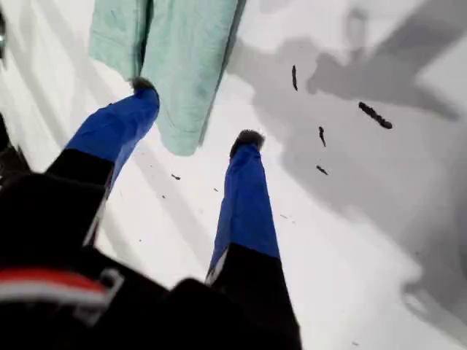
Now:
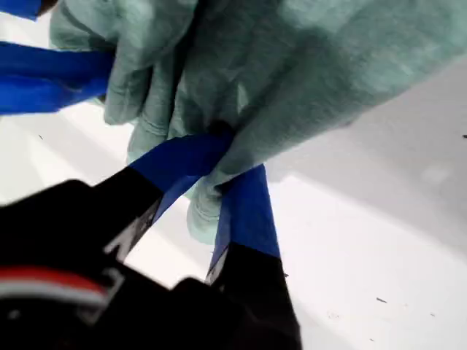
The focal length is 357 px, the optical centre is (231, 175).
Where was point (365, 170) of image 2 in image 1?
[230, 107]
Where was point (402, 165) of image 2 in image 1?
[244, 101]
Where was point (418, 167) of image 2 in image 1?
[250, 102]
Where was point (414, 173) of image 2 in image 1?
[250, 107]
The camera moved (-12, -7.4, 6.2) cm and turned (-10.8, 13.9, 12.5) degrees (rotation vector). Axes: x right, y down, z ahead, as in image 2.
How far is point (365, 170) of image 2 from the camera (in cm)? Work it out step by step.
In image 1: (230, 107)
Lens distortion: small
Without the rotation = (230, 107) rotated by (10.8, -13.9, -12.5) degrees = (115, 42)
Disparity in x = 115 − 365 = -250 px
Pixels from centre = 115 − 231 = -116 px
Depth = (focal length × move right − pixels from centre × move ahead) ÷ disparity = (357 × (-12) − (-116) × 6.2) ÷ (-250) = (-4284 − (-719.2)) ÷ (-250) = -3564.8 ÷ (-250) = 14.3 cm
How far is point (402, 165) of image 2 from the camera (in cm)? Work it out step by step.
In image 1: (244, 101)
Lens distortion: small
Without the rotation = (244, 101) rotated by (10.8, -13.9, -12.5) degrees = (129, 33)
Disparity in x = 129 − 402 = -273 px
Pixels from centre = 129 − 231 = -102 px
Depth = (focal length × move right − pixels from centre × move ahead) ÷ disparity = (357 × (-12) − (-102) × 6.2) ÷ (-273) = (-4284 − (-632.4)) ÷ (-273) = -3651.6 ÷ (-273) = 13.4 cm
